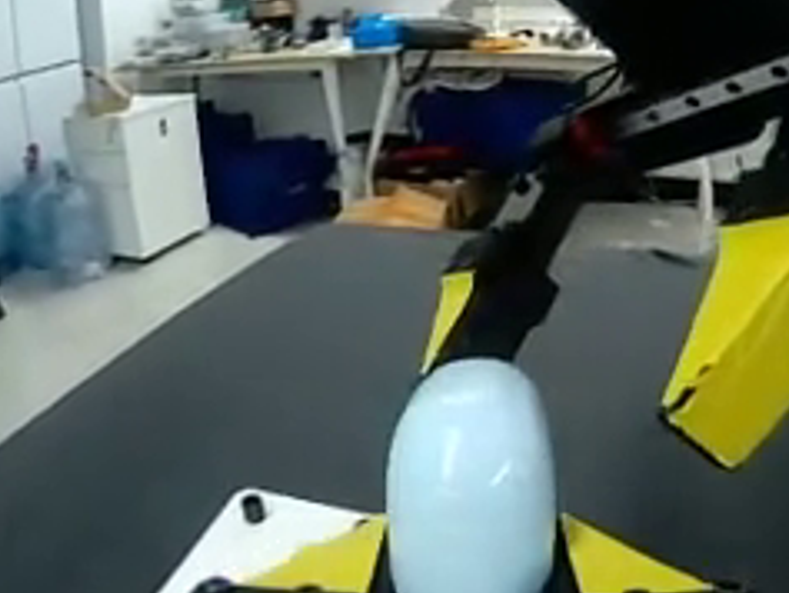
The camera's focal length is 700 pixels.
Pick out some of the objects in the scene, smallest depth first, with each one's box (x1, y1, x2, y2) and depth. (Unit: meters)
- plastic water bottle: [40, 160, 110, 287]; 2.387 m
- white cabinet: [67, 93, 210, 260]; 2.479 m
- cardboard box: [340, 183, 453, 230]; 2.523 m

